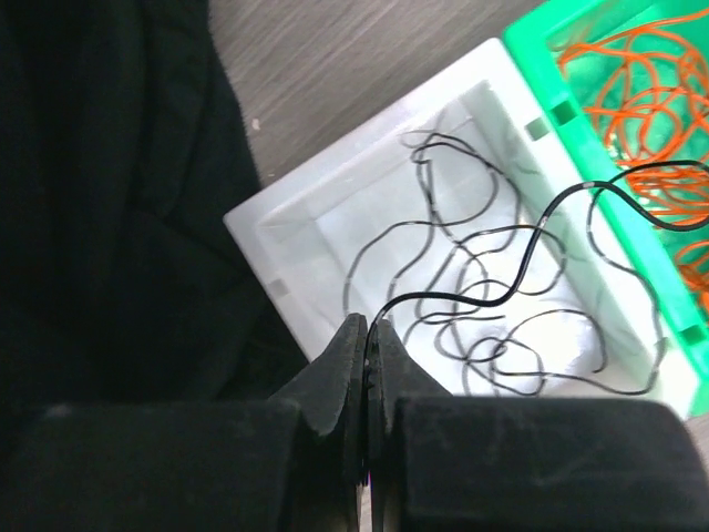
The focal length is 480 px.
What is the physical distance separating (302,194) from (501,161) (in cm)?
10.7

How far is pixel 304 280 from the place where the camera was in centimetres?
19.9

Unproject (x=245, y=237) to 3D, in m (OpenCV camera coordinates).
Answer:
(-0.042, -0.011, 0.186)

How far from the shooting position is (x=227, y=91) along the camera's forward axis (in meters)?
0.25

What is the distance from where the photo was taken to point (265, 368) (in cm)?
25.2

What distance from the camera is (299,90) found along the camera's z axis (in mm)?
254

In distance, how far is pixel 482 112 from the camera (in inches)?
7.92

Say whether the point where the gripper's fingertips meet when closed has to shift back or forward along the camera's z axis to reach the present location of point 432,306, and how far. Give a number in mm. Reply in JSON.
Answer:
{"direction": "forward", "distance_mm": 100}

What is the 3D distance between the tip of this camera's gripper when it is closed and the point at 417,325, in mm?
108

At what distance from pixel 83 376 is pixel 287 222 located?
0.348 feet

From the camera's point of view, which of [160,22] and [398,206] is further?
[398,206]

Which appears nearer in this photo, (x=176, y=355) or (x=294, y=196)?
(x=294, y=196)

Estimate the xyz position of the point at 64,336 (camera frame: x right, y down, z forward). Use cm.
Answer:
(-12.2, 3.0, 20.5)

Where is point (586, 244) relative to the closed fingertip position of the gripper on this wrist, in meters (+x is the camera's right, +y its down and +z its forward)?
(0.078, -0.026, 0.016)

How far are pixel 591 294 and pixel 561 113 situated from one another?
8.3 cm

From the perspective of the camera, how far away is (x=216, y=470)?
0.03 metres

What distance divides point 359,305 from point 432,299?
3.9 cm

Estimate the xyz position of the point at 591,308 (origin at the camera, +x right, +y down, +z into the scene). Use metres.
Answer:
(0.114, 0.021, 0.225)

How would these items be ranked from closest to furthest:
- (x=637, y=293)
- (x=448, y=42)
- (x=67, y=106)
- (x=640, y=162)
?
(x=637, y=293) < (x=67, y=106) < (x=640, y=162) < (x=448, y=42)

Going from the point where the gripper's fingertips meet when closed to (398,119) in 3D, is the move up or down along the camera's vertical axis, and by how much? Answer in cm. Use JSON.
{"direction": "up", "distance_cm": 7.1}

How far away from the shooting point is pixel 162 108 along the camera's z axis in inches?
9.03

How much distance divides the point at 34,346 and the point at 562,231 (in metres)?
0.20

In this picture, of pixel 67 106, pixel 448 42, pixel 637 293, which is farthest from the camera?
pixel 448 42

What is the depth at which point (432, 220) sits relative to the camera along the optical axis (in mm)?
244

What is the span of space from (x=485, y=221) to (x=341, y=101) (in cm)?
9.7

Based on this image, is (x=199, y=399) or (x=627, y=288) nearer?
(x=627, y=288)

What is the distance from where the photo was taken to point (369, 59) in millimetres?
245
